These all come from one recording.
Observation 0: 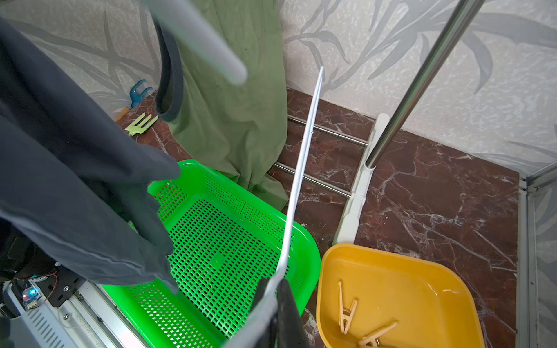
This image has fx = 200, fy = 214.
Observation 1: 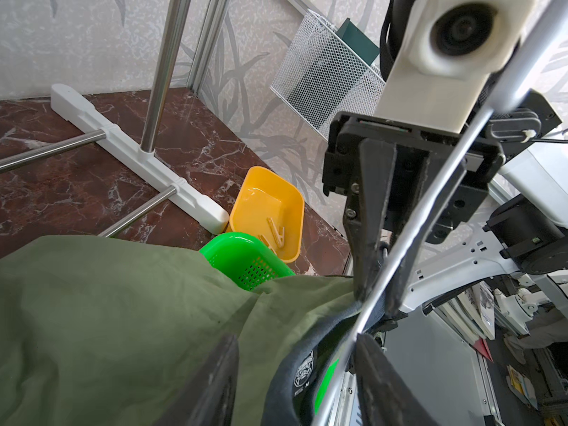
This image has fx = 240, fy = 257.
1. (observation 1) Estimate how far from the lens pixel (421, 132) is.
0.135 m
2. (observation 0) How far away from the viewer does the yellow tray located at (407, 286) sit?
0.382 m
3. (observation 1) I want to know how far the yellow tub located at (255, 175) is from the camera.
0.616 m
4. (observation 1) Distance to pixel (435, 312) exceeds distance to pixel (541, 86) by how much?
0.307 m
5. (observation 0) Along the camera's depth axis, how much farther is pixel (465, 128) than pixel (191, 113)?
0.186 m
